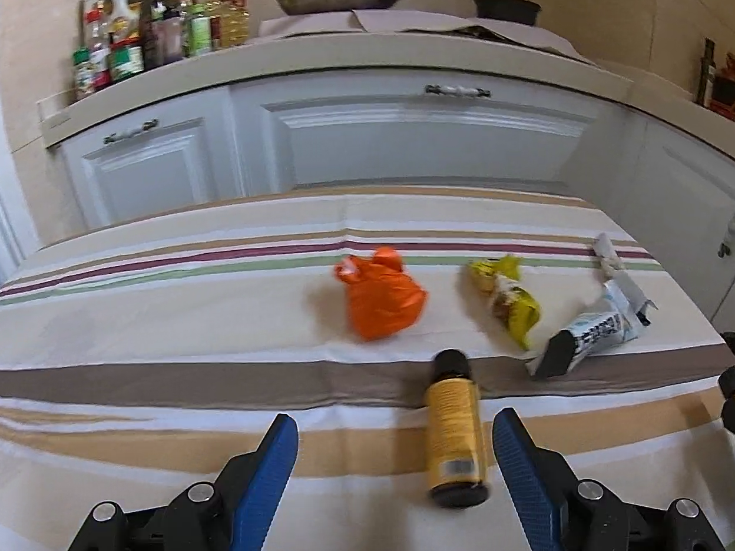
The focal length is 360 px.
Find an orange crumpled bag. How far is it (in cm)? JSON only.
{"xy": [383, 301], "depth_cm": 18.4}
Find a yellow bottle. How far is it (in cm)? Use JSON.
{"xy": [454, 439], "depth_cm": 13.3}
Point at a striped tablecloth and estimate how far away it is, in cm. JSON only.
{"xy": [124, 380], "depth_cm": 16.9}
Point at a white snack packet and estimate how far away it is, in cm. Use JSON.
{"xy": [590, 339], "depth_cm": 15.8}
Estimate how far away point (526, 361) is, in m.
0.190
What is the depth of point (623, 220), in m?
0.688
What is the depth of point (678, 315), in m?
0.224
